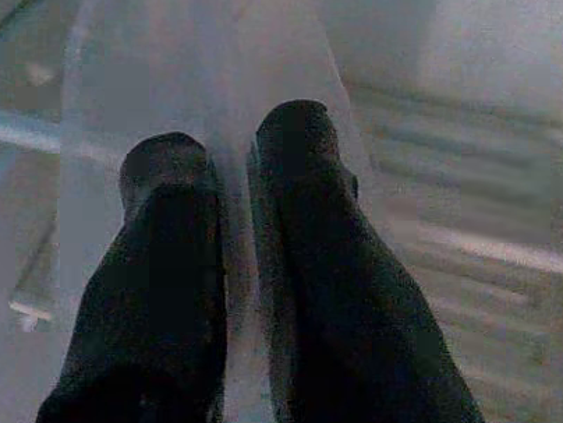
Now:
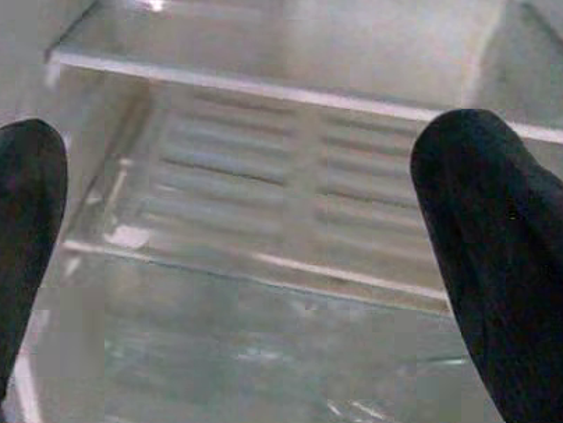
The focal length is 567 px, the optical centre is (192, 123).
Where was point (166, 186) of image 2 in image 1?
hidden
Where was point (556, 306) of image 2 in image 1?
on the gripper
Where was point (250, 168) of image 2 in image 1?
hidden
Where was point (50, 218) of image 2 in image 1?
on the gripper
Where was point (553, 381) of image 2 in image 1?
on the gripper
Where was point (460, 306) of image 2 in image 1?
on the gripper
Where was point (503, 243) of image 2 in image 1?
on the gripper
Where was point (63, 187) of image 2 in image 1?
on the gripper
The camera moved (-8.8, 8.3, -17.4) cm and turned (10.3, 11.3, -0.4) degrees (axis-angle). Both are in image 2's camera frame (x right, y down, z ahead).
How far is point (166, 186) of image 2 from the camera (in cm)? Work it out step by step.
In image 1: hidden, so can't triangulate
Depth ~ 50.3 cm
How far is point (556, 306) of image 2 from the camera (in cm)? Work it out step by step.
In image 1: it moves with the camera, so can't triangulate
Depth ~ 6.5 cm
